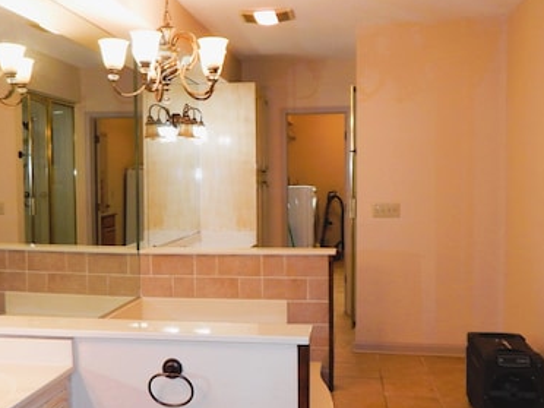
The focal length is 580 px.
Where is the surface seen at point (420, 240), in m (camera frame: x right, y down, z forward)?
(1.15, 0.29, 4.53)

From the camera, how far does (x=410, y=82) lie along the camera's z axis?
4.50 meters

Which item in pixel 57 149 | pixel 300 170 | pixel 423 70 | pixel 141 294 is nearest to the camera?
pixel 57 149

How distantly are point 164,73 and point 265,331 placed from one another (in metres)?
1.45

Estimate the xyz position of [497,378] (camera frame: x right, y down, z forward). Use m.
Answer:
(1.21, 0.93, 3.12)

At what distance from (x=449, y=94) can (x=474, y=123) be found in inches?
11.4

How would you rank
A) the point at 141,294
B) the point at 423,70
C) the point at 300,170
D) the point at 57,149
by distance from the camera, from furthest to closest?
1. the point at 300,170
2. the point at 423,70
3. the point at 141,294
4. the point at 57,149

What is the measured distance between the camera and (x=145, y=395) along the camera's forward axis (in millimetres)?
1869

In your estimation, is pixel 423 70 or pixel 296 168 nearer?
pixel 423 70

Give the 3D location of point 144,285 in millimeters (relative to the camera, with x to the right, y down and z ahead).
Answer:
(-774, 495, 3448)

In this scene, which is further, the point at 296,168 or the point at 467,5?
the point at 296,168

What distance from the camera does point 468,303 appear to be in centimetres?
450

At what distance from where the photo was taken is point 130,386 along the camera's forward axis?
1.87m

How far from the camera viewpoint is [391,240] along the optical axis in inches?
180

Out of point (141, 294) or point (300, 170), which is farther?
point (300, 170)

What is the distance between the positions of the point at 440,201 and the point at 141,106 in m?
2.38

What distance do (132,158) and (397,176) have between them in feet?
6.89

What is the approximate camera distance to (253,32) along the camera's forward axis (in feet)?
15.1

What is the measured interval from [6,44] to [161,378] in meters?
1.64

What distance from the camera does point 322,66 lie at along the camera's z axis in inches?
223

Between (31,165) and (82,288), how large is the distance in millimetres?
715

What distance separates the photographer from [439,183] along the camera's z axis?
4.50 metres

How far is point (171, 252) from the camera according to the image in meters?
3.44
